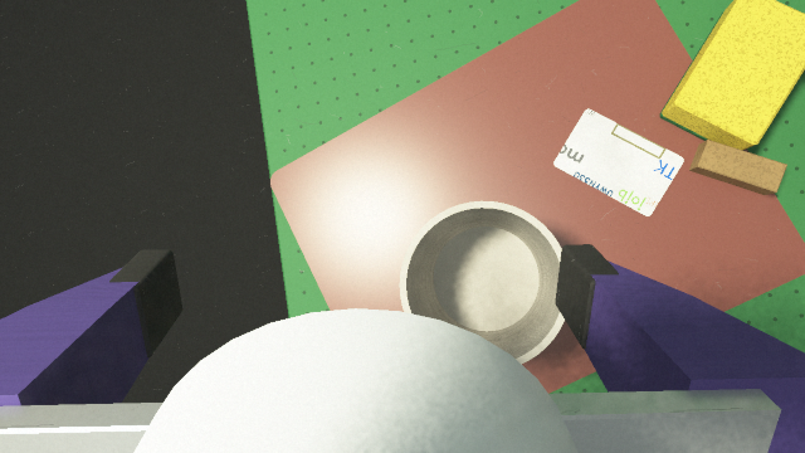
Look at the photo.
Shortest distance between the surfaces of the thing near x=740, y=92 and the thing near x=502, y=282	13.8 cm
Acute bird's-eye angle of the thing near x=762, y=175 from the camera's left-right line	21 degrees
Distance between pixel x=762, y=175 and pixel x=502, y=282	20.6 cm
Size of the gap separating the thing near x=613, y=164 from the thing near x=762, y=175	0.6 cm
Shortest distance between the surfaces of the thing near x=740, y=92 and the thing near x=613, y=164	1.9 cm
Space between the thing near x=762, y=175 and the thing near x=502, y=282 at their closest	13.1 cm
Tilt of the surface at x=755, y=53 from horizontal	0 degrees
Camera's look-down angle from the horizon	80 degrees
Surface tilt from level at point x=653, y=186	0 degrees
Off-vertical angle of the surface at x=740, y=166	90 degrees
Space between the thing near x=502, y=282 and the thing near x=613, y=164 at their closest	6.1 cm
